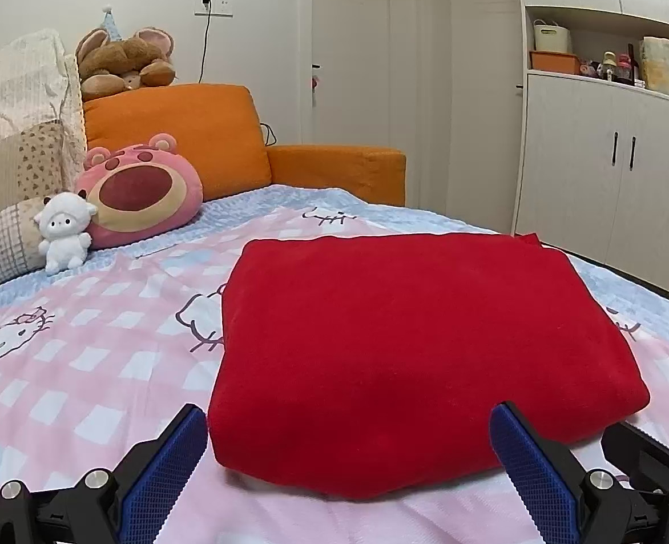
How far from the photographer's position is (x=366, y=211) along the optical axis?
0.686 meters

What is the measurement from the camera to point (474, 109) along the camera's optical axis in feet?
6.651

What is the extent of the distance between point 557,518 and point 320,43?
1915 millimetres

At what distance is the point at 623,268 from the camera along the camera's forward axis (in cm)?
123.5

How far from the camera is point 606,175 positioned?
1.199m

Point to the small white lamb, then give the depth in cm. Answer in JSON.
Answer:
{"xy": [65, 237], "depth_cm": 60.5}

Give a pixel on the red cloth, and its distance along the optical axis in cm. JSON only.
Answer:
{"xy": [415, 354], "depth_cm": 17.1}

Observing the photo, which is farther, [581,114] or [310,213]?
[581,114]

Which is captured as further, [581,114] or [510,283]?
[581,114]

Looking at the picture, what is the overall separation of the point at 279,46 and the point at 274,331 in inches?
62.73

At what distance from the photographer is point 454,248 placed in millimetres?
292

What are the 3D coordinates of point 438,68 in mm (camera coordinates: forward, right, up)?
(2023, 683, 1398)

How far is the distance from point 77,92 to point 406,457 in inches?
47.22

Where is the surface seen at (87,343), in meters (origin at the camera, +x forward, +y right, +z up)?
(0.299, -0.261, -0.068)

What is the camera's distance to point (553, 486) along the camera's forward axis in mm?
61

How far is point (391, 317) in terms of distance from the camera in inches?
7.73

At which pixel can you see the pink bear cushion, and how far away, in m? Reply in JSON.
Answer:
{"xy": [142, 189], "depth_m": 0.723}

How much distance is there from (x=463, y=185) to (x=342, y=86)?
3.609ft

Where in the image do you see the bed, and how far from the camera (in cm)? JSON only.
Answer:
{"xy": [57, 371], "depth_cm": 25.1}

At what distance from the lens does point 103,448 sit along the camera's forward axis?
183mm
